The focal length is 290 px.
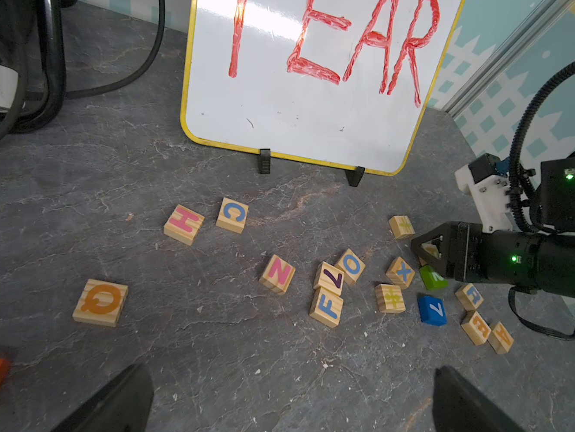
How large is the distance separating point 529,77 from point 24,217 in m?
0.91

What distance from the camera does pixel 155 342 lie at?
24.7 centimetres

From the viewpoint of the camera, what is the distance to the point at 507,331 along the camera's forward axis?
43.4cm

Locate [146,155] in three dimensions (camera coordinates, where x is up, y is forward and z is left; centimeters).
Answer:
(6.5, 33.5, 16.2)

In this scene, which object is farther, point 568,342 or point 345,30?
point 568,342

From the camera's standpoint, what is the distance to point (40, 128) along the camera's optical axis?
29.9 centimetres

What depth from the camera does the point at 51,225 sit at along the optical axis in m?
0.26

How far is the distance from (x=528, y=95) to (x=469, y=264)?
0.54 metres

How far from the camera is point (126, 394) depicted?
0.08 m

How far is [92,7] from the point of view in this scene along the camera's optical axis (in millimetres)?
420

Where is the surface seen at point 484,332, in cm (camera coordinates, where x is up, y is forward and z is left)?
(-14.8, 39.1, -26.7)

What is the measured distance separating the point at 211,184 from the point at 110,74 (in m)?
0.19

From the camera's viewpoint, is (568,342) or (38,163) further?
(568,342)

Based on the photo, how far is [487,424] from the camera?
6.8cm

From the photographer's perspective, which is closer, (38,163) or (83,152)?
(38,163)

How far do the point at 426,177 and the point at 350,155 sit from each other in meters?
0.21

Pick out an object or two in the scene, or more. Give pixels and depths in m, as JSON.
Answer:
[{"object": "block", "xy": [501, 336], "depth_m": 0.401}]

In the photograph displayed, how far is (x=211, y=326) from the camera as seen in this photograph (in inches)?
10.69
